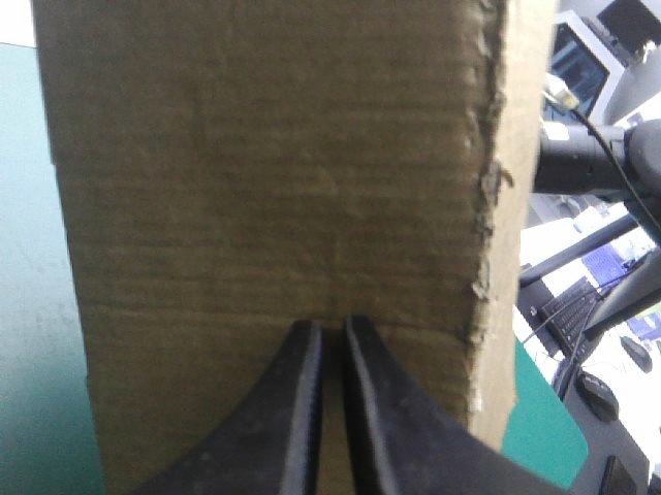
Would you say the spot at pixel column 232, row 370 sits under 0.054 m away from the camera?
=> nope
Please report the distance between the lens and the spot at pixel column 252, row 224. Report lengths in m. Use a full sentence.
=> The camera sees the spot at pixel column 252, row 224 at a depth of 0.116 m.
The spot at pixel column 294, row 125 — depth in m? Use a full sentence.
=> Relative to the camera, the spot at pixel column 294, row 125 sits at a depth of 0.109 m.
